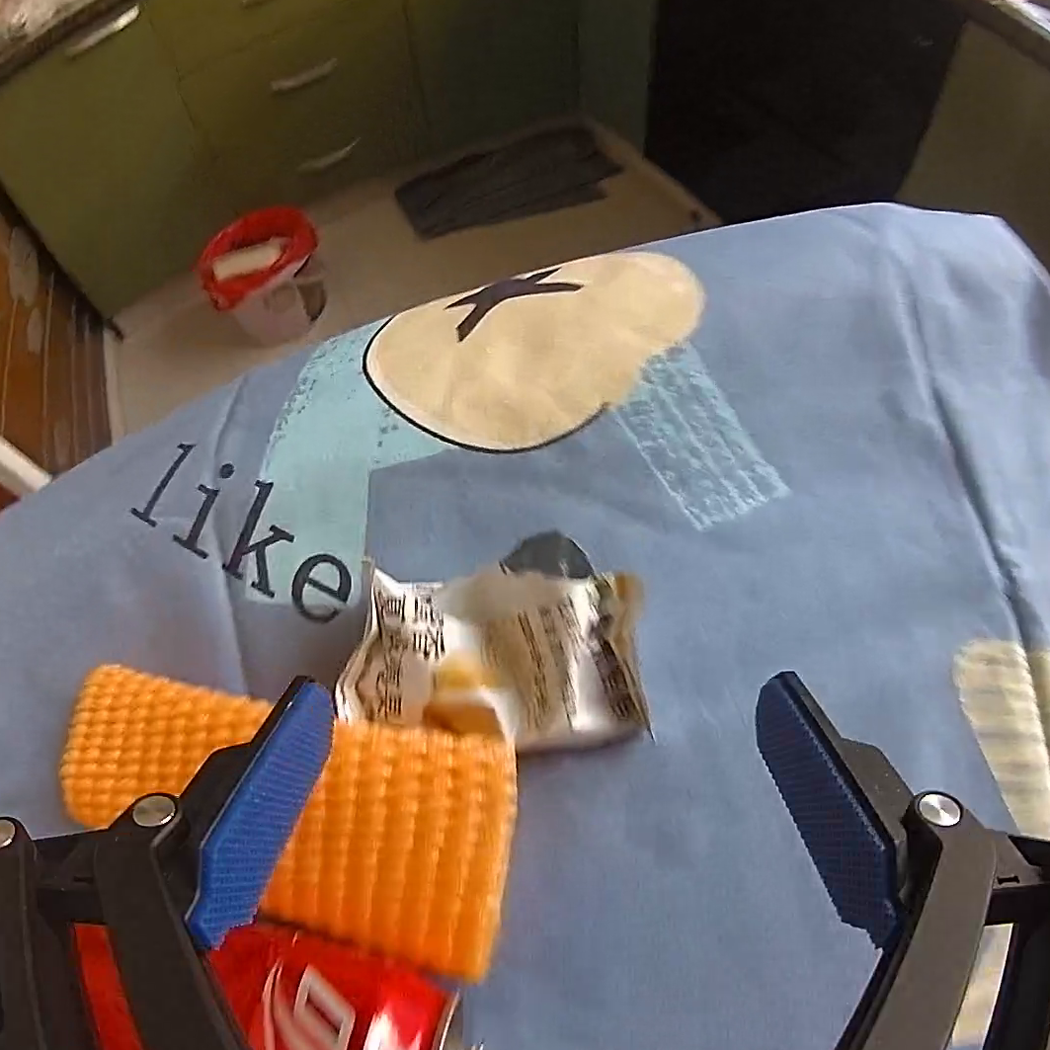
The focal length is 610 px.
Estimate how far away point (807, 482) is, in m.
0.194
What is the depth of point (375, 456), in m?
0.184
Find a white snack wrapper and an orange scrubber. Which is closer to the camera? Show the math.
White snack wrapper: at (528, 659), depth ≈ 15.6 cm
Orange scrubber: at (396, 854), depth ≈ 13.2 cm
Comparison: 13.2 < 15.6
Closer to the camera: orange scrubber
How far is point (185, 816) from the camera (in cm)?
6.7
